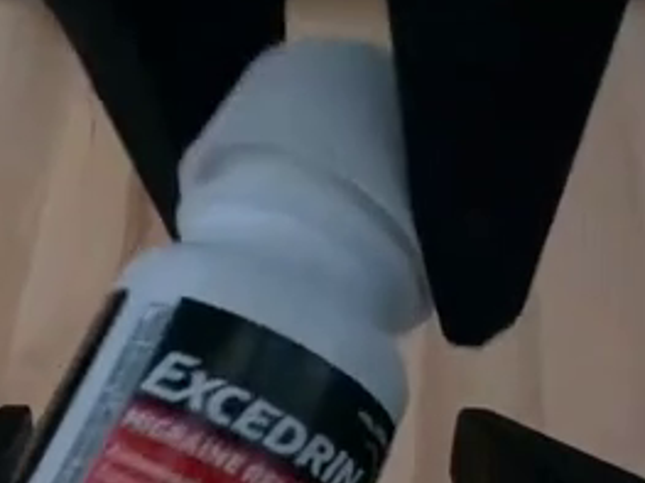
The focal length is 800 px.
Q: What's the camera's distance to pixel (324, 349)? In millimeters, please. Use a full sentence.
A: Looking through the camera, pixel (324, 349) is about 69 mm away.
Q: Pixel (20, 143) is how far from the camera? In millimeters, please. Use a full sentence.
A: By my estimate, pixel (20, 143) is 400 mm from the camera.
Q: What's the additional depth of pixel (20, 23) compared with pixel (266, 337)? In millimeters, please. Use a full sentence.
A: Subtracting the depth of pixel (266, 337) from that of pixel (20, 23) gives 374 mm.
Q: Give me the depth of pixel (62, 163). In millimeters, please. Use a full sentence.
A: The depth of pixel (62, 163) is 395 mm.
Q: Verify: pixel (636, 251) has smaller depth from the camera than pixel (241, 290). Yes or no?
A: No
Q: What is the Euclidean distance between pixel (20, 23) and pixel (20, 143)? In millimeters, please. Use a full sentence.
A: The real-world distance between pixel (20, 23) and pixel (20, 143) is approximately 85 mm.
